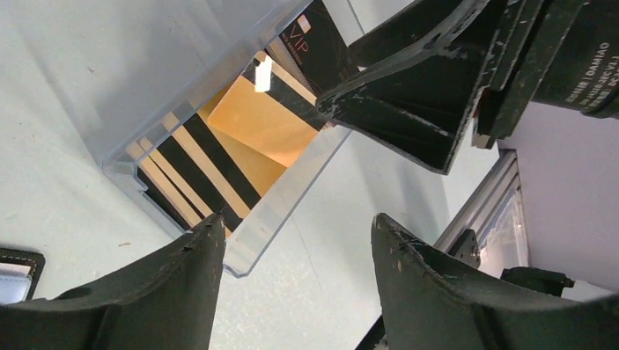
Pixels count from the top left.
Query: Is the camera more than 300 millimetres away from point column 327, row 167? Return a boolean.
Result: true
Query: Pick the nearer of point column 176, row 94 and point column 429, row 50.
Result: point column 429, row 50
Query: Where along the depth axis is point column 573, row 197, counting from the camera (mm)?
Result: 660 millimetres
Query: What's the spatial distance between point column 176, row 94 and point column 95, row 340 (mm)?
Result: 220 millimetres
